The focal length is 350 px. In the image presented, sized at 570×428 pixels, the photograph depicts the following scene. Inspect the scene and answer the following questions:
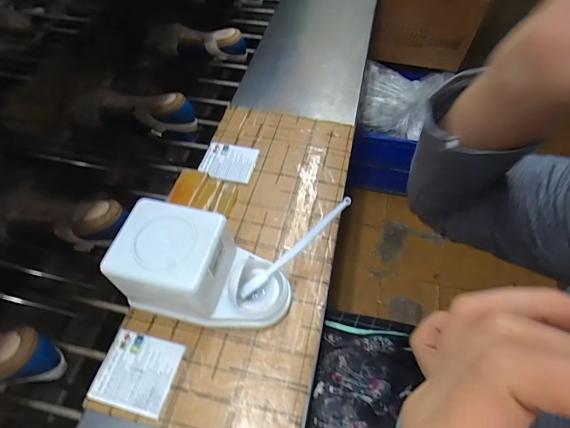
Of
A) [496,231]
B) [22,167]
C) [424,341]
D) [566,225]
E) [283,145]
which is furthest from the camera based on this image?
[22,167]

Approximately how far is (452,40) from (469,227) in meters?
1.290

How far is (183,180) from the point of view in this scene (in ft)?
1.682

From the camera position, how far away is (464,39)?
4.343 feet

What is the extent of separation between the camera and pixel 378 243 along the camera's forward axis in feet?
4.584

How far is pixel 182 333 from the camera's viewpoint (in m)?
0.420

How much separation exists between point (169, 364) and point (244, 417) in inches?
4.03

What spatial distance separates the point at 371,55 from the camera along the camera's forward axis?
4.700 ft

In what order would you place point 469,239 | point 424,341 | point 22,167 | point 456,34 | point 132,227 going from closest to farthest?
point 424,341, point 469,239, point 132,227, point 22,167, point 456,34

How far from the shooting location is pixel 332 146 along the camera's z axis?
589 mm

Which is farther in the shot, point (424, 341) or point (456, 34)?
point (456, 34)

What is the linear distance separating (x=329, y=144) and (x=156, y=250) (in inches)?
13.50

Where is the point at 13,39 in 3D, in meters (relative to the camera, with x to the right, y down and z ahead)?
(-0.699, -0.449, 0.909)

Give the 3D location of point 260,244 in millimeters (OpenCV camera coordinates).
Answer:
(-34, 42, 487)

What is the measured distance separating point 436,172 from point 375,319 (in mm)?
334

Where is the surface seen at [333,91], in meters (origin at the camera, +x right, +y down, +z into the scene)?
(0.095, -0.236, 0.682)

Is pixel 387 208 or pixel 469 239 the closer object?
pixel 469 239

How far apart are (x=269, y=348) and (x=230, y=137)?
0.351m

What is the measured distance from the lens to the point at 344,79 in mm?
698

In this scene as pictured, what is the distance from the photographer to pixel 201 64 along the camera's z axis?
820 millimetres

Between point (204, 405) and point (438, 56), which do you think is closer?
point (204, 405)

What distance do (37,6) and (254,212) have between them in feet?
4.165

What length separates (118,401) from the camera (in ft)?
1.246
